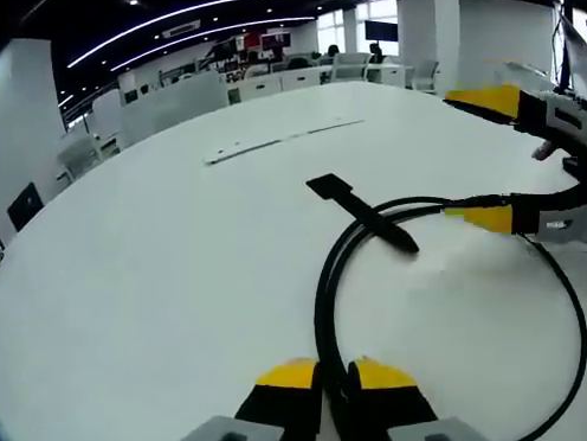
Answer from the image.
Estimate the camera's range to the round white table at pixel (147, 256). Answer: 8.8 inches
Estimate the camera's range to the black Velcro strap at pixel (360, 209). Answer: 8.6 inches
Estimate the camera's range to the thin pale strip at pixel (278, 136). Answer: 16.7 inches
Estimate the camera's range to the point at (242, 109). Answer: 29.5 inches
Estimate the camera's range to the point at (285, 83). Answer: 87.9 inches
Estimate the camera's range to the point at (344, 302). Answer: 5.8 inches
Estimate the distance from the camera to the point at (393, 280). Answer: 6.1 inches
